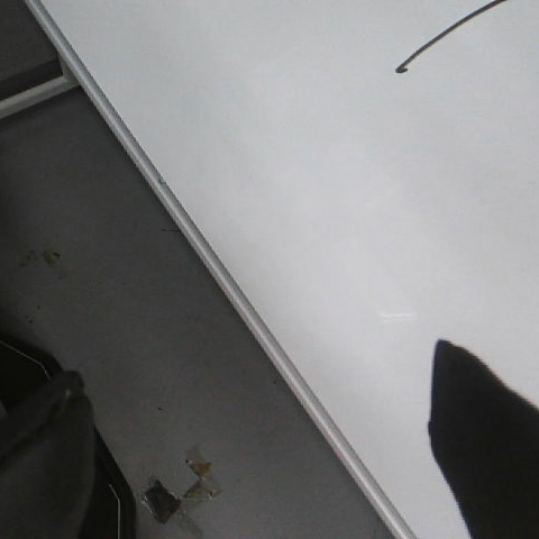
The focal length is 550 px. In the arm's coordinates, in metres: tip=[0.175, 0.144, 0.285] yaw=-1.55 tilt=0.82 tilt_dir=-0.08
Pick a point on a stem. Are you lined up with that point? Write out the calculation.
Stem: pixel (438, 38)
Where the gripper would land, going straight down: (206, 515)
Gap right in the image ≈ 0.125 m
Gap up in the image ≈ 0.243 m
Image right, in the arm's axes = (cos(yaw), sin(yaw)) = (cos(-1.55), sin(-1.55)) = (0.021, -1.000)
Image up, in the arm's axes = (-sin(yaw), cos(yaw)) = (1.000, 0.021)
Move = gap right × image right + gap up × image up = 0.125 × (0.021, -1.000) + 0.243 × (1.000, 0.021) = (0.246, -0.120) m
New position = tip + move = (0.175, 0.144) + (0.246, -0.120) = (0.421, 0.024) m
Length of the move = √(0.246² + (-0.120)²) = 0.274 m
Lined up (within 0.02 m)? 0.274 ≥ 0.02, so no
